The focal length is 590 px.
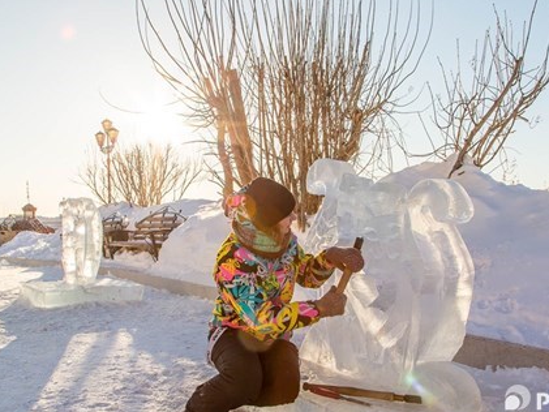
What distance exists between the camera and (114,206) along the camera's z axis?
876 inches

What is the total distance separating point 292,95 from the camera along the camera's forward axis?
753cm

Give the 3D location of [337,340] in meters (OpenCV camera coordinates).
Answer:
(0.35, 0.76, 3.31)

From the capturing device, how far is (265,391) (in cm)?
277

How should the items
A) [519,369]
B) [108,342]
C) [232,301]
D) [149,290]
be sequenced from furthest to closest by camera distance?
[149,290] → [108,342] → [519,369] → [232,301]

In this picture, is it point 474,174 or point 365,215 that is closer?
point 365,215

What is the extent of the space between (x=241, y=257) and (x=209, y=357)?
1.93 feet

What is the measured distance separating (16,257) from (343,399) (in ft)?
45.7

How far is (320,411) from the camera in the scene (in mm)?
2708

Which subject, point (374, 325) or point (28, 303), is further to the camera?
point (28, 303)

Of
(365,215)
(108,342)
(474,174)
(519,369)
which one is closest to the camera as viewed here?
(365,215)

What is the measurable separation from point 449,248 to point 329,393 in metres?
0.92

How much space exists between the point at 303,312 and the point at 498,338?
2005mm

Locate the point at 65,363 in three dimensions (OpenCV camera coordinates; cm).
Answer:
(-149, 112, 427)

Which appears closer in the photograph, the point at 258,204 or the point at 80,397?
the point at 258,204

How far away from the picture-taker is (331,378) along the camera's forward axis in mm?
3153

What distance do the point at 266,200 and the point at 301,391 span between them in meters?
1.04

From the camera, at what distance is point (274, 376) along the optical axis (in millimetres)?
2754

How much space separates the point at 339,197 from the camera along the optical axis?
10.6ft

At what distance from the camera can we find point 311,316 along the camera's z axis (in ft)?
8.29

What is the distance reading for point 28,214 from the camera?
29919 mm

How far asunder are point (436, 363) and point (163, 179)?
23.8 m

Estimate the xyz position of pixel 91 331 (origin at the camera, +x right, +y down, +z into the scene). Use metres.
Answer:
(-1.67, 1.15, 5.45)
